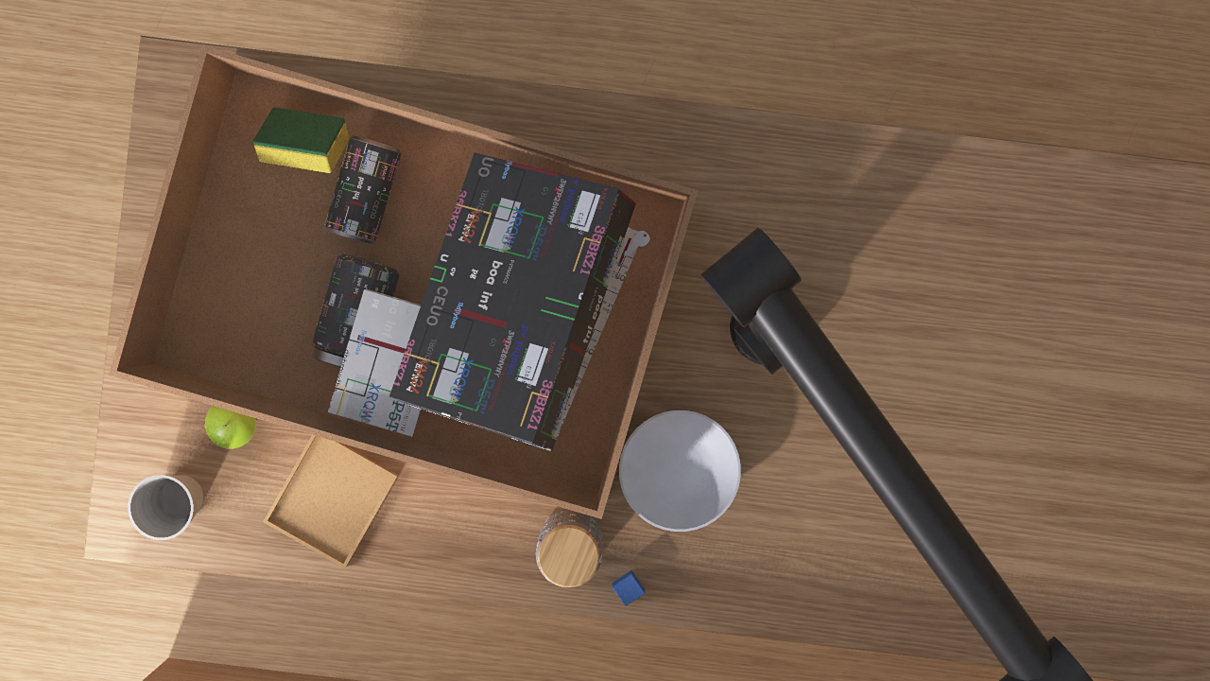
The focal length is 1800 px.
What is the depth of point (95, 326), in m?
2.88
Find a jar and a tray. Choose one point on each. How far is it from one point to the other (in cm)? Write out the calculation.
Jar: at (569, 549), depth ~ 213.8 cm
Tray: at (330, 498), depth ~ 227.6 cm
Gap in the image plane ~ 30.9 cm
Depth gap = 227.6 - 213.8 = 13.8 cm
Total distance = sqrt(gap in the image plane**2 + depth gap**2) = sqrt(30.9**2 + 13.8**2) = 33.8 cm
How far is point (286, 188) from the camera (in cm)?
226.2
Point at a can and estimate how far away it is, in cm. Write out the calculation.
Pixel: (362, 189)
Edge pixels: (349, 237), (376, 142)
Apparent span = sqrt((376 - 349)**2 + (237 - 142)**2) = 99 px
Real span ~ 12.1 cm
Depth = focal length * real span / apparent span = 1800 * 12.1 / 99 = 220.0 cm
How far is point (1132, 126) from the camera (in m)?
2.86
